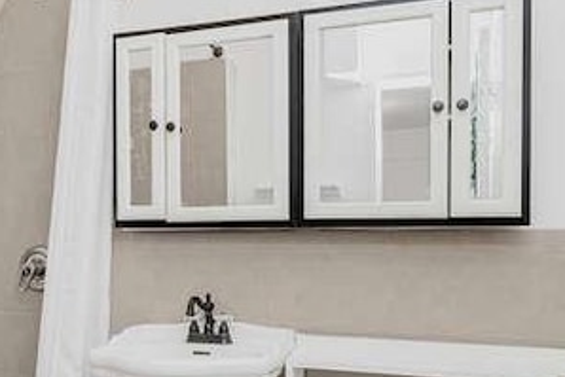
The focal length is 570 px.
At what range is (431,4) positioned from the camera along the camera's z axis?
1.67 meters

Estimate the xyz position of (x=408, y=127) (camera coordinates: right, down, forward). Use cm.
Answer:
(35, -16, 168)

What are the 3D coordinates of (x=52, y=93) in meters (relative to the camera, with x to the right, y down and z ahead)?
(-0.88, -0.35, 2.13)

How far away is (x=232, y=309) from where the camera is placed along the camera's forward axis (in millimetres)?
1801

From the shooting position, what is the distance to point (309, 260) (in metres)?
1.75

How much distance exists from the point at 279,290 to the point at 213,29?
2.79 ft

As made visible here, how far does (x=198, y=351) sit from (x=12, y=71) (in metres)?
1.33

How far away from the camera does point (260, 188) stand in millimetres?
1765

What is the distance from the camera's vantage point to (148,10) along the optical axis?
197cm

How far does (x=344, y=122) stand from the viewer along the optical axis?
1.74m

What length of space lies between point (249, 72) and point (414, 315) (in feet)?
2.92

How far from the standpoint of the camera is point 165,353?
1666 mm

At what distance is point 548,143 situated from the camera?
5.35 ft

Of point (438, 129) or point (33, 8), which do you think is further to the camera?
point (33, 8)

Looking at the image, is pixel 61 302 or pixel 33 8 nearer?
pixel 61 302

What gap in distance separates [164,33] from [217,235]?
68cm

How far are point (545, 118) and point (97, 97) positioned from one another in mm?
1329

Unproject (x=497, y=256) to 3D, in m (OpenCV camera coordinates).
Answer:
(0.59, 0.20, 1.64)

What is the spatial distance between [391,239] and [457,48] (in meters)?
0.55

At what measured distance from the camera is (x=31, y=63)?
7.08ft

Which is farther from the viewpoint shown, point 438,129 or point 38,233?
point 38,233
